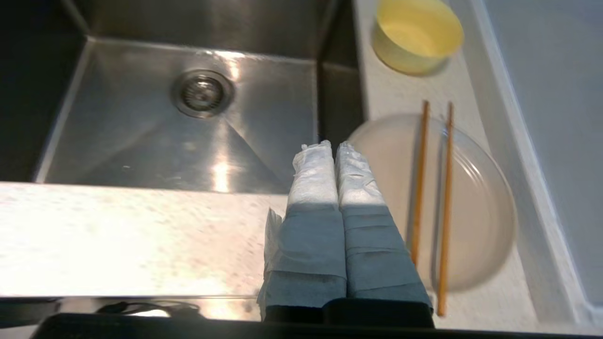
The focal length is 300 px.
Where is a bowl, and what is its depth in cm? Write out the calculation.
Pixel: (414, 35)
Edge pixels: (372, 37), (464, 37)
Size in pixels = 464 - 372 = 92 px
True size ≈ 12.9 cm
Depth = focal length · true size / size in pixels = 300 · 12.9 / 92 = 42.1 cm
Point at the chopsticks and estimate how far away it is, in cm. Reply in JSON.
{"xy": [420, 196], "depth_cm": 32.9}
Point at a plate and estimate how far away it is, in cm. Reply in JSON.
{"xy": [480, 207], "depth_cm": 34.0}
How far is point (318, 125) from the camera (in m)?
0.604
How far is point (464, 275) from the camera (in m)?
0.302
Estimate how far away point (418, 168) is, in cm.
34.7
